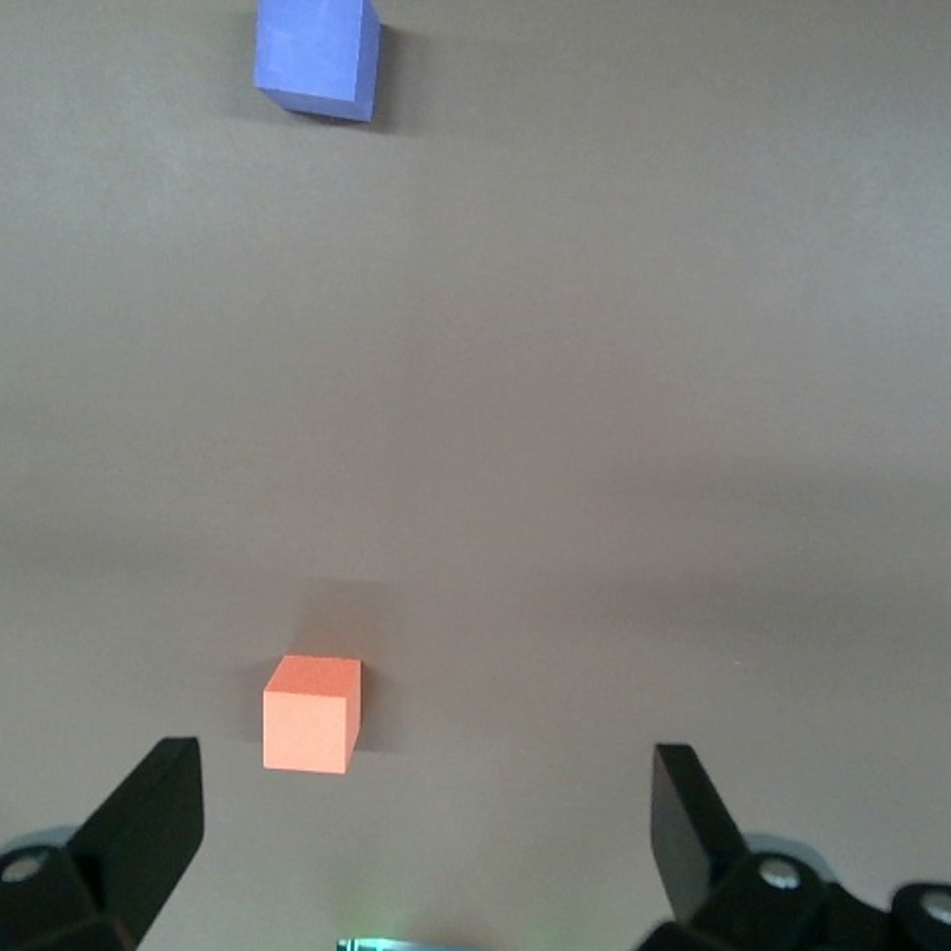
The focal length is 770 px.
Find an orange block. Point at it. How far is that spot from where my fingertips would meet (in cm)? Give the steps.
Where the fingertips would meet: at (434, 757), depth: about 16.4 cm
Orange block: at (314, 692), depth: about 55.1 cm
Forward = object depth - fingertip depth = 55.1 - 16.4 = 38.7 cm
Right of the fingertips: about -11.2 cm
Down from the fingertips: about 9.4 cm
Total distance = sqrt(forward^2 + right^2 + down^2) = sqrt(38.7^2 + (-11.2)^2 + 9.4^2) = 41.4 cm
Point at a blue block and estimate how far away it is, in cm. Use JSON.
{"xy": [314, 44], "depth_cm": 43.5}
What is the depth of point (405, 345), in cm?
53.7
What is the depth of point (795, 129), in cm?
49.8
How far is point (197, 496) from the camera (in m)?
0.567
